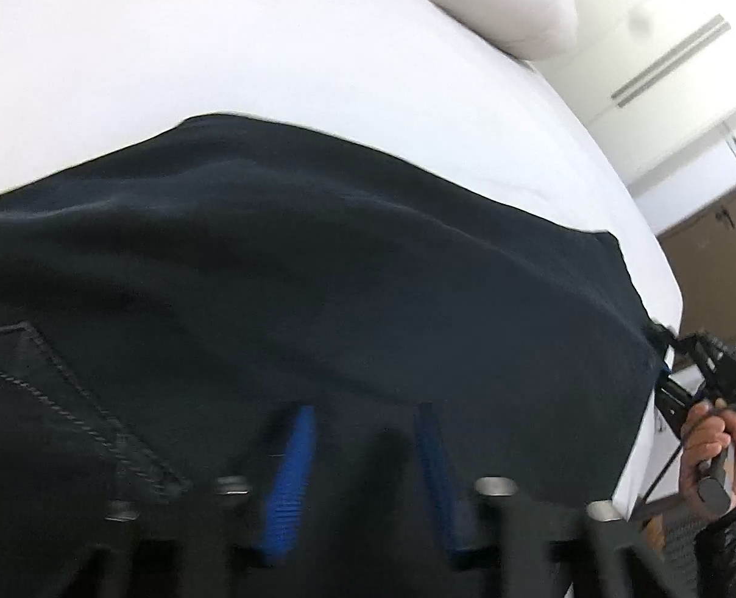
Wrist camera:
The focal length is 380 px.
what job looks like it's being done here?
folding or straightening a dark garment
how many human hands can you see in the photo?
there's one hand, over at the right edge.
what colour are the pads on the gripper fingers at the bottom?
they're blue.
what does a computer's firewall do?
it filters network traffic to block connections that aren't allowed.
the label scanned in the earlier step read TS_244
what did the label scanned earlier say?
TS_244
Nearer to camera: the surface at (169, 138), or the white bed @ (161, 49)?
the surface at (169, 138)
